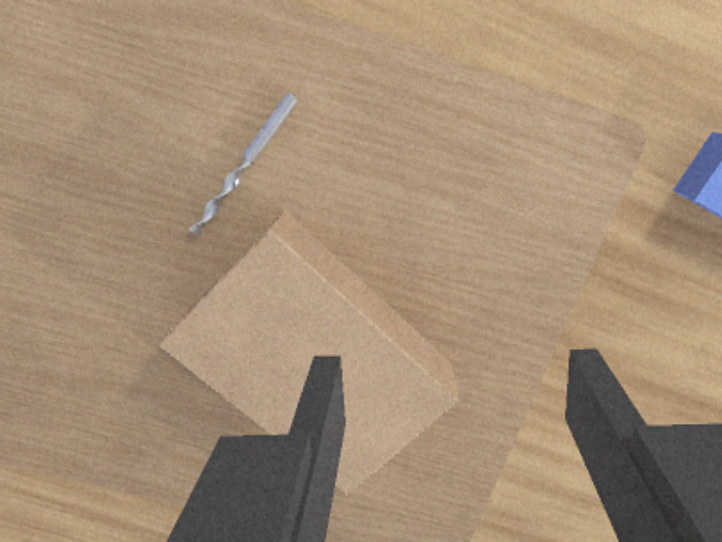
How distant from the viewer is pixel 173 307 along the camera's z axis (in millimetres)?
256

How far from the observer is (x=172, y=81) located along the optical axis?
226mm

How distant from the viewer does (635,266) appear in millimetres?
237

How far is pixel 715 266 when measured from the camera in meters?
0.23

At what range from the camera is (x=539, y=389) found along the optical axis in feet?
0.85

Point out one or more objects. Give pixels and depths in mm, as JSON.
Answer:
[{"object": "box", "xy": [302, 321], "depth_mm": 220}]

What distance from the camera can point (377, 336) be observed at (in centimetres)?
22.0

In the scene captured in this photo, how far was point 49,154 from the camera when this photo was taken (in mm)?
238
